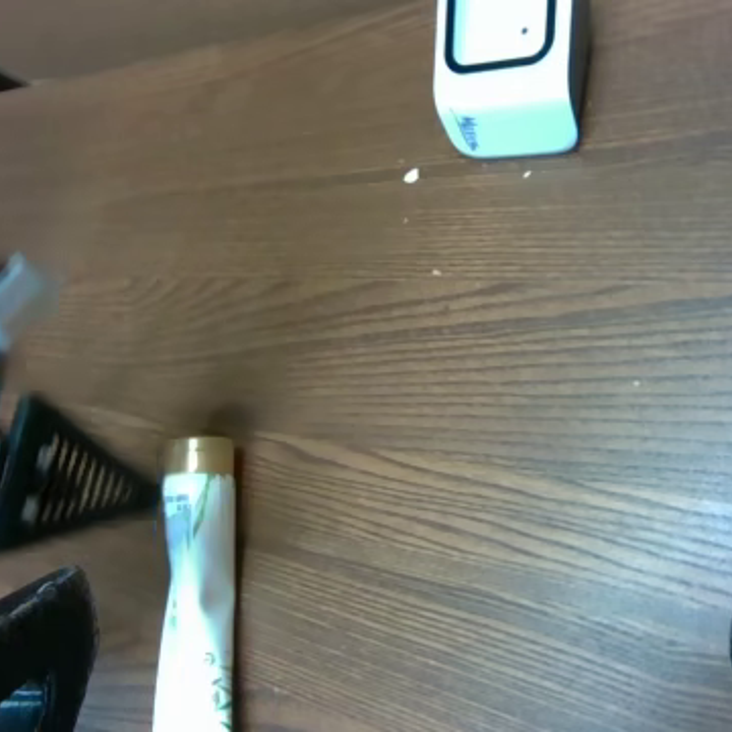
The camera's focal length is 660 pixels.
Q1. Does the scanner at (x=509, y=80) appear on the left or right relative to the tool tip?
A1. right

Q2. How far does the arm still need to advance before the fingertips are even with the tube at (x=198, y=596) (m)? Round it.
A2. 0.25 m

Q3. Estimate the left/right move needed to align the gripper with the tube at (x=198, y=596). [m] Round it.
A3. left by 0.14 m

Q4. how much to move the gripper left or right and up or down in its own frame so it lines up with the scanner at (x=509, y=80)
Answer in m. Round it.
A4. right by 0.06 m, up by 0.06 m

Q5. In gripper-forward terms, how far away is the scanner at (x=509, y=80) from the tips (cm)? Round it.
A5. 37 cm

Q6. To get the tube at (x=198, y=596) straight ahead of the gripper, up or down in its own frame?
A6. down

